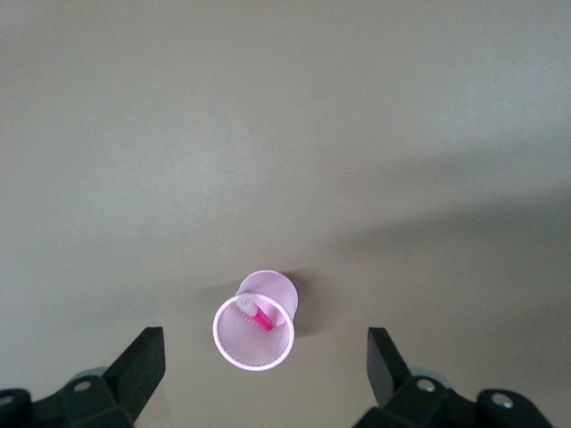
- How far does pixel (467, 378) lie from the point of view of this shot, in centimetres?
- 46.0 cm.
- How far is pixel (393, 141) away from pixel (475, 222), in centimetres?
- 14.5 cm.
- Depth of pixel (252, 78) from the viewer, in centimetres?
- 43.1 cm.
